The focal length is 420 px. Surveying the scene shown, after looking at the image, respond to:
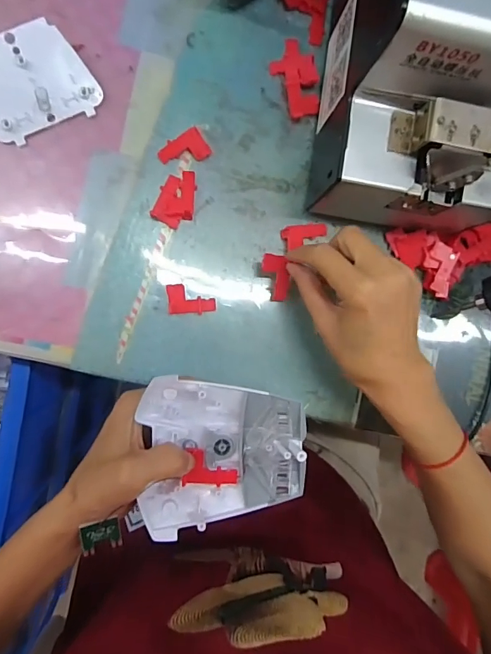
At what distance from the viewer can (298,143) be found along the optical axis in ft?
1.118

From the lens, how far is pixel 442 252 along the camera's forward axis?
34.0 cm

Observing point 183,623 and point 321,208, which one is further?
point 321,208

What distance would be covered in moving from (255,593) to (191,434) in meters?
0.111

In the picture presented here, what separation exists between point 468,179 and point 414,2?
109mm

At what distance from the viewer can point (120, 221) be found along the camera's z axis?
0.324 meters

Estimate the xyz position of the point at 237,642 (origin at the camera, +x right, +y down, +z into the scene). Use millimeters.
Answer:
(-4, 176, 236)

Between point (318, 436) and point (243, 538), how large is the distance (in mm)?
199

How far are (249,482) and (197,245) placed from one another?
181mm

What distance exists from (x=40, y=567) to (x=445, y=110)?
384 millimetres

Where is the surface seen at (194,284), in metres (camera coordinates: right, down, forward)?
(-0.040, -0.033, 0.330)

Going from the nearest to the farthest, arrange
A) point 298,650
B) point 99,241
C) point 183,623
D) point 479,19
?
point 479,19
point 298,650
point 183,623
point 99,241

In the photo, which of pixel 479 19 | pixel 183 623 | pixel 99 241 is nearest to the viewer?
pixel 479 19

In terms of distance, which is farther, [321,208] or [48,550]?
[321,208]

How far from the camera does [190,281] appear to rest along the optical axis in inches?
12.97

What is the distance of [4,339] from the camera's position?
1.035ft

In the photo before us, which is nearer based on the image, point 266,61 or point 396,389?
point 396,389

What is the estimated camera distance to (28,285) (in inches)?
12.49

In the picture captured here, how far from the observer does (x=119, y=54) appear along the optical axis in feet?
1.059

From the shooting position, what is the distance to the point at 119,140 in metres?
0.324

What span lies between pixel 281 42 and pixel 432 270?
221 millimetres

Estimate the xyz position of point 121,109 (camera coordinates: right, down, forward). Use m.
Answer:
(-0.095, -0.168, 0.323)

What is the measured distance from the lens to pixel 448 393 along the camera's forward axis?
1.198ft
